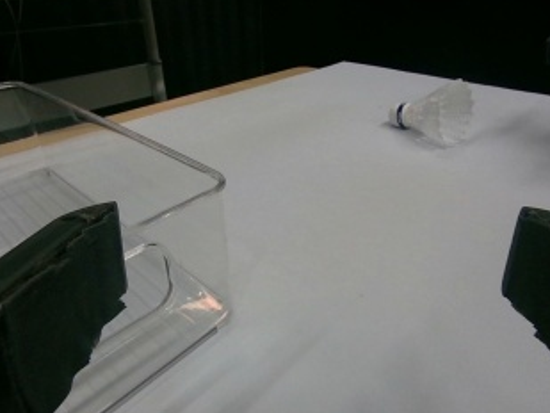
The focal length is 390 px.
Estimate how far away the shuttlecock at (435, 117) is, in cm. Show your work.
Physical span ≈ 5.3 cm
Endpoints: (426, 96), (447, 145)
Span in the image = √((447 - 426)² + (145 - 96)²) = 53 px
Distance from the camera = focal length × physical span / span in the image = 390 × 5.3 / 53 = 39.0 cm
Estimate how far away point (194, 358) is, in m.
0.177
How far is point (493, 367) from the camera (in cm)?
17.4
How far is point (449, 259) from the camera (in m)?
0.238
